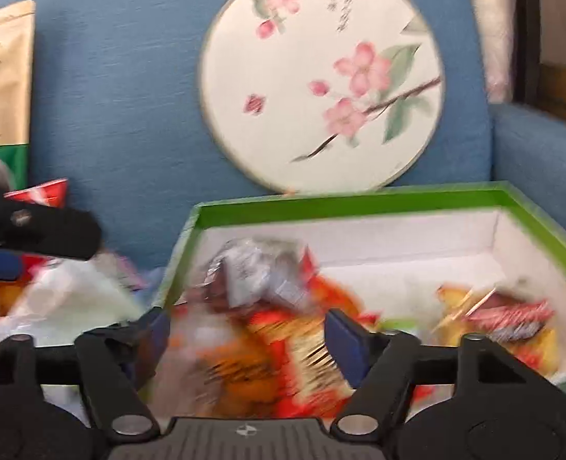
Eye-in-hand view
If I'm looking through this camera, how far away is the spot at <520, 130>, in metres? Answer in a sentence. The z-distance from the camera to the spot at <520, 130> is 0.292 m.
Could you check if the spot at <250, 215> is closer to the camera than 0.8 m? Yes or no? yes
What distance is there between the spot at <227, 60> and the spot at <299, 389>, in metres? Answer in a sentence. The spot at <227, 60> and the spot at <299, 389> sit about 0.249 m from each other.
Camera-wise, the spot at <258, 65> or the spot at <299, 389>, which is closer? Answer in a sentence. Of the spot at <258, 65> and the spot at <299, 389>, the lower depth value goes to the spot at <299, 389>.
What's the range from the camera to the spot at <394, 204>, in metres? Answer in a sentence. The scene depth at the spot at <394, 204> is 0.314 m.
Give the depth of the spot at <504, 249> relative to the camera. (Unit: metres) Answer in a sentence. The scene depth at the spot at <504, 249> is 0.309 m.
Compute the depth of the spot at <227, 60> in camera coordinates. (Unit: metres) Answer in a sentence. The z-distance from the camera to the spot at <227, 60> is 0.290 m.
